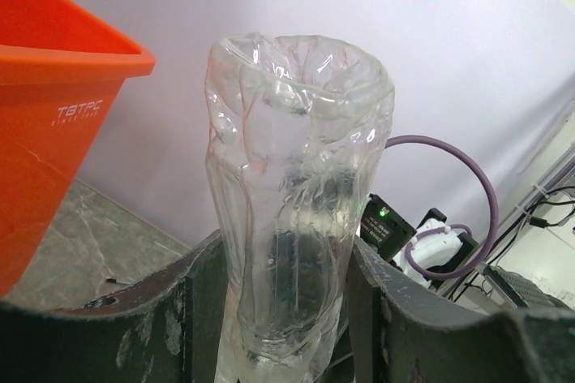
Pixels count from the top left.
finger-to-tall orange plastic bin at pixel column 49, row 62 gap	23.2 cm.
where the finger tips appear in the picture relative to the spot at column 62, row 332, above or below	Above.
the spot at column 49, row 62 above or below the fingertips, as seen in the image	Above.
